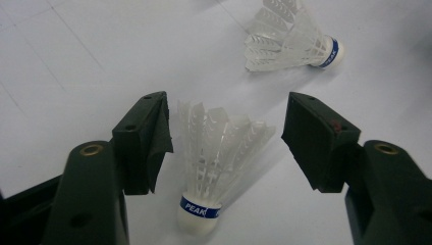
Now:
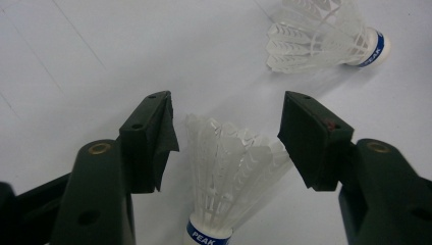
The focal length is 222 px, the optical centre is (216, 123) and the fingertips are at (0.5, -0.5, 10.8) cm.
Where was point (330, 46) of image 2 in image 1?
[297, 51]
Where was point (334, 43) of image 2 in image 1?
[300, 49]
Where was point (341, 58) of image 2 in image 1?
[307, 61]
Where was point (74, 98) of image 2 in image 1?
[76, 97]
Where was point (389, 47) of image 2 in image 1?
[343, 50]
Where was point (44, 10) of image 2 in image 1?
[51, 24]
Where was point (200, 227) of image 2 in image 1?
[192, 199]
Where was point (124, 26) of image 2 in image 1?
[122, 36]
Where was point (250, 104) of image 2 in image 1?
[233, 100]
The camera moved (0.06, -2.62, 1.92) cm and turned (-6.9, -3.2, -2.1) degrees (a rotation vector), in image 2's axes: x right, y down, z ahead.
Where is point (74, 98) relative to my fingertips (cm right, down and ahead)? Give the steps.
Same point in image 1: (76, 97)
Lens distortion: small
With the camera's turn undone = (76, 97) rotated by (6.9, 3.2, 2.1) degrees = (91, 66)
Disparity in y = 66 - 98 = -32 px
Pixels from centre = 66 - 123 = -57 px
Depth = (focal length × move down - pixels from centre × move ahead) / disparity = (222 × (-2.62) - (-57) × 1.92) / (-32) = (-581.64 - (-109.44)) / (-32) = -472.2 / (-32) = 14.8 cm
Right of the camera = (x - centre x) × depth / focal length = (74 - 216) × 14.8 / 222 = -9.5 cm
Down from the camera = (y - centre y) × depth / focal length = (98 - 123) × 14.8 / 222 = -1.7 cm
Offset = (right, down, depth) - fingertips = (-9.5, -1.7, 14.8) - (0.5, -0.5, 10.8) = (-10.0, -1.2, 4.0) cm
If I closed now, would that point be between the fingertips? no
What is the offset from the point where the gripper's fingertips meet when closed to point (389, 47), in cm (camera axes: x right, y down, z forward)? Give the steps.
Same point in image 1: (343, 50)
Lens distortion: small
With the camera's turn undone = (343, 50) rotated by (6.9, 3.2, 2.1) degrees = (370, 21)
Disparity in y = 21 - 47 = -26 px
Pixels from centre = 21 - 123 = -102 px
Depth = (focal length × move down - pixels from centre × move ahead) / disparity = (222 × (-2.62) - (-102) × 1.92) / (-26) = (-581.64 - (-195.84)) / (-26) = -385.8 / (-26) = 14.8 cm
Right of the camera ≈ 11.7 cm
Down from the camera ≈ -5.1 cm
Offset = (right, down, depth) - fingertips = (11.7, -5.1, 14.8) - (0.5, -0.5, 10.8) = (11.2, -4.6, 4.0) cm
If I closed now, would that point be between the fingertips? no
